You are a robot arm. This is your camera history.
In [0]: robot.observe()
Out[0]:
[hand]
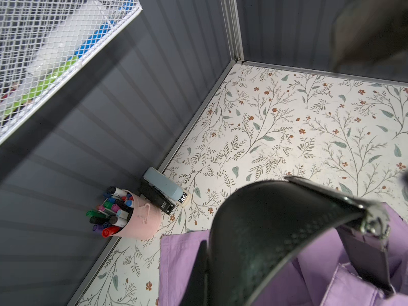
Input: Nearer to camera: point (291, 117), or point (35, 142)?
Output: point (35, 142)
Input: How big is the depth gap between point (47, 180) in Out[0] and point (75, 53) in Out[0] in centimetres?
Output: 12.1
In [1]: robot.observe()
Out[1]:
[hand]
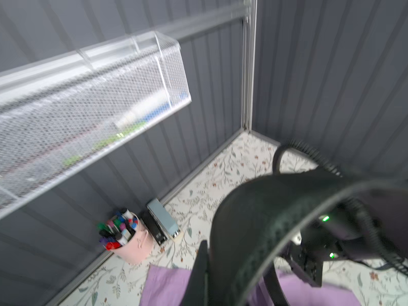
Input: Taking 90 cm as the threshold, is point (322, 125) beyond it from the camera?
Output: no
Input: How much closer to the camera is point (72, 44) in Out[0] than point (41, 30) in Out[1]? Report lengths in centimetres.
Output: 6.1
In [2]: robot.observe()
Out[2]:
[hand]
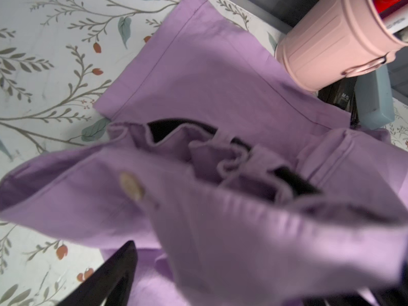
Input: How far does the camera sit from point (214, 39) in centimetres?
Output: 21.8
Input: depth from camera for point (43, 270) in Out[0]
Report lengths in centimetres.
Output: 39.8
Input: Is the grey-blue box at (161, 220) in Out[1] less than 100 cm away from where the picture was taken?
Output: yes
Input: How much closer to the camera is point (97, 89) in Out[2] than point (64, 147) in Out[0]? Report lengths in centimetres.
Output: 18.2
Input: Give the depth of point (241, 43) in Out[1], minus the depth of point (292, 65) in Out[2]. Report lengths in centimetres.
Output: 42.1
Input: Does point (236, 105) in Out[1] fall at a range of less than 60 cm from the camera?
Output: no
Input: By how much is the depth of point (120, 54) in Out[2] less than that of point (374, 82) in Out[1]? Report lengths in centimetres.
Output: 26.7
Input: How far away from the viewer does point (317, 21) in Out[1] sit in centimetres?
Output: 47.2
